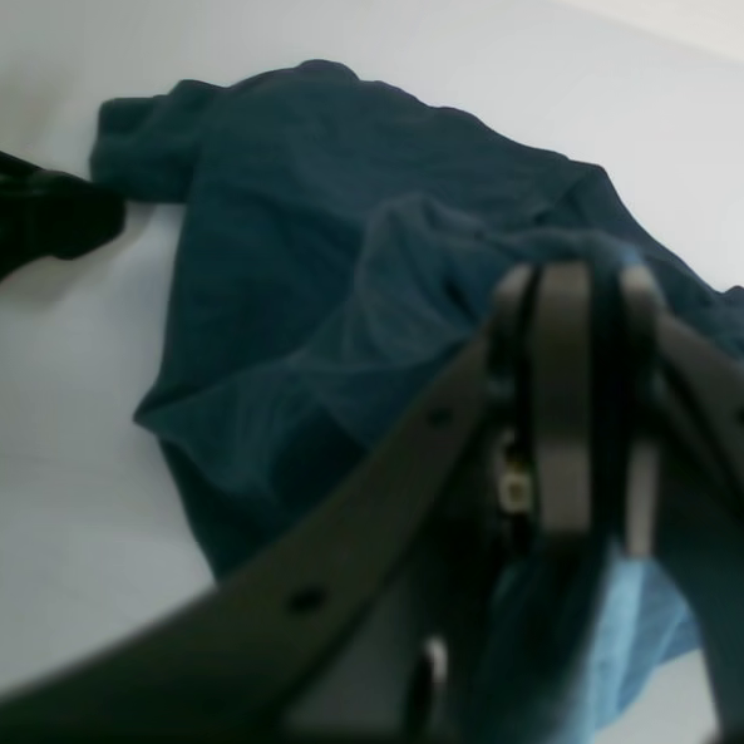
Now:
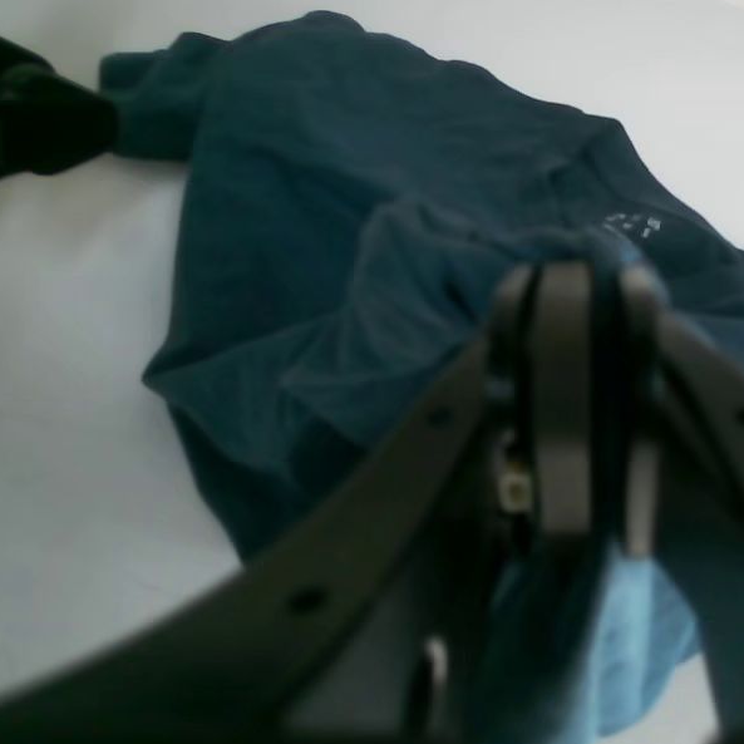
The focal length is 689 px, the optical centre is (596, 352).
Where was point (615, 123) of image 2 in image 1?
[599, 169]
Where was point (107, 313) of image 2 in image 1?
[101, 356]
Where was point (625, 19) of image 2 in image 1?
[609, 67]
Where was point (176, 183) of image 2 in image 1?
[172, 228]
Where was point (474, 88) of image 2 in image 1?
[464, 133]
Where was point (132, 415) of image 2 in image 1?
[124, 455]
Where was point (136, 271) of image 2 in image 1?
[130, 315]
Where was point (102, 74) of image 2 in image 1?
[101, 120]
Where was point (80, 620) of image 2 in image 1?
[70, 662]
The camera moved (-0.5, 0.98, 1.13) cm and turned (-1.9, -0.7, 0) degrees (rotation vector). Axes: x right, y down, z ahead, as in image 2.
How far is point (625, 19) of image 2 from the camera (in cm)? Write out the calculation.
Same point in image 1: (609, 67)
Lens distortion: small
With the camera's turn undone = (609, 67) rotated by (1.9, 0.7, 0) degrees = (618, 40)
Parallax in y = 40 − 19 = 21 px
Pixels from centre = 40 − 352 = -312 px
Depth = (focal length × move down − pixels from centre × move ahead) / parallax = (689 × 0.98 − (-312) × 1.13) / 21 = (675.22 − (-352.56)) / 21 = 1027.78 / 21 = 48.9 cm
